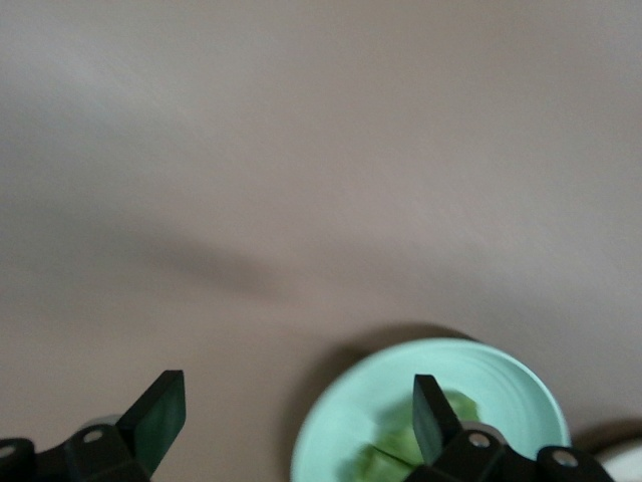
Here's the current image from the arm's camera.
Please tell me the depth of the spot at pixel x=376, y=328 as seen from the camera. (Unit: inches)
The spot at pixel x=376, y=328 sits about 10.6 inches away.
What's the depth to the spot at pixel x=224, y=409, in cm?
Roughly 27.2 centimeters.
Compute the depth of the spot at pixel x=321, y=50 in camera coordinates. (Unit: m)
It's 0.237 meters away.
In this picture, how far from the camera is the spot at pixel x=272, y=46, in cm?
It's about 23.5 centimeters away.
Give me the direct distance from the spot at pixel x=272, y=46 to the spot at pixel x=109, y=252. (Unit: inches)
Just about 6.5 inches.
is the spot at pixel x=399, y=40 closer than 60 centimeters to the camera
Yep
